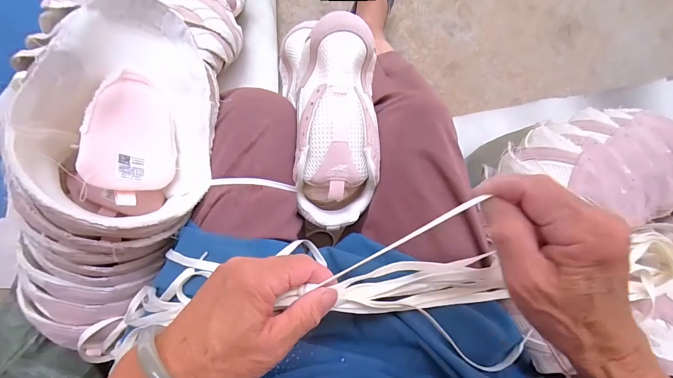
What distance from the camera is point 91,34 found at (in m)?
0.273

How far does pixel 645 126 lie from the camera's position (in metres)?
0.361

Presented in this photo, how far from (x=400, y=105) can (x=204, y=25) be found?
42.1 cm

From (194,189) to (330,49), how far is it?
195 mm

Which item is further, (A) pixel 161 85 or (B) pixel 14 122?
(A) pixel 161 85

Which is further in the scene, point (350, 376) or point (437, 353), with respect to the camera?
point (437, 353)

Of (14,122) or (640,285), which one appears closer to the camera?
(14,122)

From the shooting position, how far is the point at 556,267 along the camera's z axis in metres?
0.181

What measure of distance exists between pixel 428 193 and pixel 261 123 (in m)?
0.182

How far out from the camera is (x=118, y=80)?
0.297m

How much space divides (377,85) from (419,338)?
0.338 metres

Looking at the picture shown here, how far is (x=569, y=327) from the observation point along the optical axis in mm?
178

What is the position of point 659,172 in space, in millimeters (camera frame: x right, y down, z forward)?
(339, -17, 344)

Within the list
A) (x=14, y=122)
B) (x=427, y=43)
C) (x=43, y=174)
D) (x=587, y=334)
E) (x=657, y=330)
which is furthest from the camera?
(x=427, y=43)

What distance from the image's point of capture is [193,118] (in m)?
0.329

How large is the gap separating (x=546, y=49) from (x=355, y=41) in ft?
2.256

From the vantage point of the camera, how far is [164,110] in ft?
1.065

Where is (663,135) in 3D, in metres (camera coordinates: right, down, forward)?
(0.352, -0.058, 0.353)

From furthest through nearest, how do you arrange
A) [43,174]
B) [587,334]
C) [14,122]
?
1. [43,174]
2. [14,122]
3. [587,334]

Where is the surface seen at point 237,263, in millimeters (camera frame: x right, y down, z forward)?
(-66, 50, 218)

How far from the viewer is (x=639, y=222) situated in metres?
0.347

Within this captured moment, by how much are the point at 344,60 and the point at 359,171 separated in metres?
0.114

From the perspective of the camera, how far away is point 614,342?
178 mm
